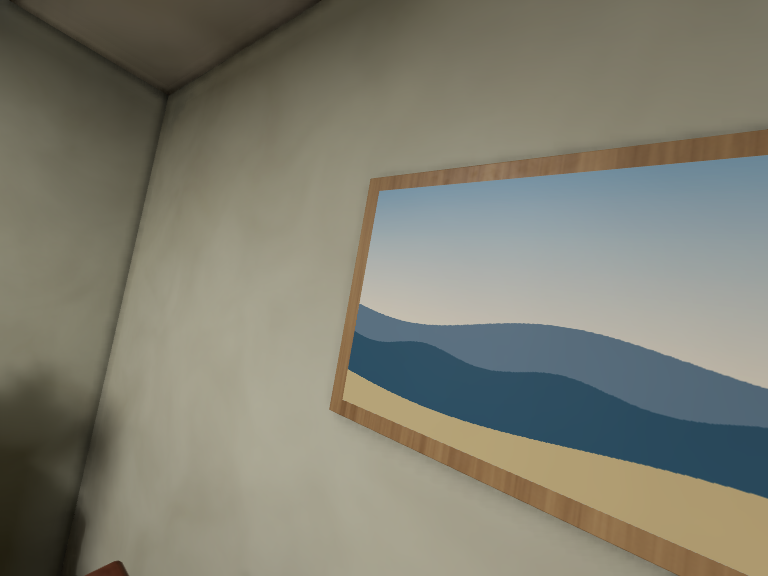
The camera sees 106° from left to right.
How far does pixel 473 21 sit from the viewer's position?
55.1 centimetres

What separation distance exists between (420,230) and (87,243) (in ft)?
4.979

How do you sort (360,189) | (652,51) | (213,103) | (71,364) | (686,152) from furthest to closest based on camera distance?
(71,364) > (213,103) > (360,189) > (652,51) > (686,152)

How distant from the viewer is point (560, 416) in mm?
374

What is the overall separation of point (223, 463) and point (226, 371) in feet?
0.773

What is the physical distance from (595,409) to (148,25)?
166.5cm

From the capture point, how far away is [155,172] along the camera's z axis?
1366 millimetres

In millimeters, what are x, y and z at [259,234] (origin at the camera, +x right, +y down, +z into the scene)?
(-356, -153, 833)

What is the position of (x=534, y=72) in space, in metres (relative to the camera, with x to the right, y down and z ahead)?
(0.245, -0.351, 0.475)

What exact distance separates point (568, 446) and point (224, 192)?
1.112m

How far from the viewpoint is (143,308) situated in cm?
121.3

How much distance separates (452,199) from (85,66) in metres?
1.674

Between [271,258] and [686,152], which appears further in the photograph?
[271,258]

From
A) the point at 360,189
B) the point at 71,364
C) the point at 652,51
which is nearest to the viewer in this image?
the point at 652,51

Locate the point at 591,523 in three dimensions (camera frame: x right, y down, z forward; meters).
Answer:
(0.245, 0.278, 0.344)

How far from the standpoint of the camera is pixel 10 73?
3.408ft

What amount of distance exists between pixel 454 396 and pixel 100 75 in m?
1.845

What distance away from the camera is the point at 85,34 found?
1117 mm

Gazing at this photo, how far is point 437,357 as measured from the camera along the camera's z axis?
0.474 metres

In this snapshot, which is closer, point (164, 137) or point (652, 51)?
point (652, 51)

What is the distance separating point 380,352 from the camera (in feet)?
1.753

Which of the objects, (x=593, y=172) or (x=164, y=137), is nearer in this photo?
(x=593, y=172)

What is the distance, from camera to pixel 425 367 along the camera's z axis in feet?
1.585
